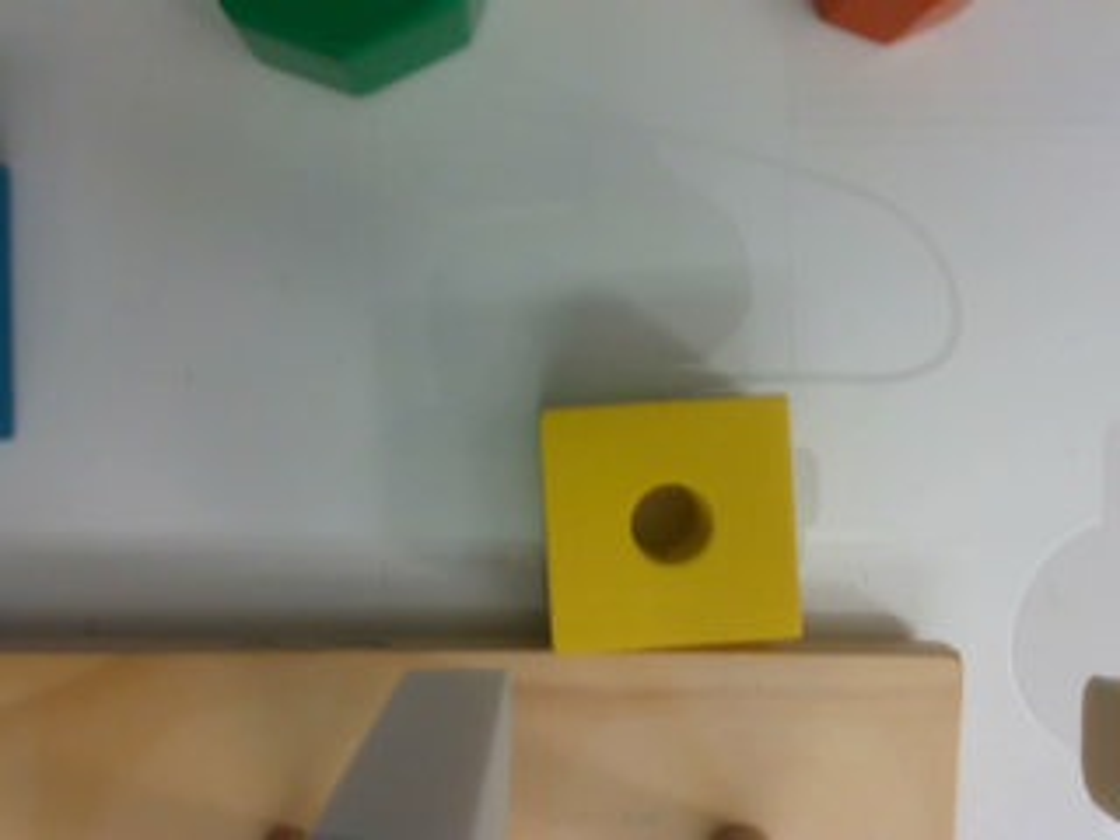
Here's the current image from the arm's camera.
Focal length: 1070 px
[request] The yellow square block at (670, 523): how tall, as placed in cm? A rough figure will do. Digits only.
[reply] 3
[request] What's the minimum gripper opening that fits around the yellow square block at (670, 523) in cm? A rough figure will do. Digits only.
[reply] 5
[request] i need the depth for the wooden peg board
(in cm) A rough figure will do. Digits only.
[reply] 23
